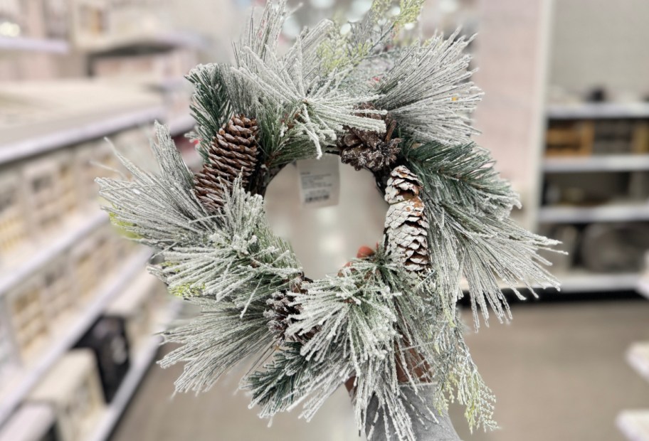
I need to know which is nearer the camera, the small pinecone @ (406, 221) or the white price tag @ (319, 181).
The small pinecone.
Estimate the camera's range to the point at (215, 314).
Around 591mm.
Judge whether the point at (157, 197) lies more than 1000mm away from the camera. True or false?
False.
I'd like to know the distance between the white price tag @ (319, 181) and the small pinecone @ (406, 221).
Around 123mm.
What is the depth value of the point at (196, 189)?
Around 567mm.
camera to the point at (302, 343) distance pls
Around 556mm.
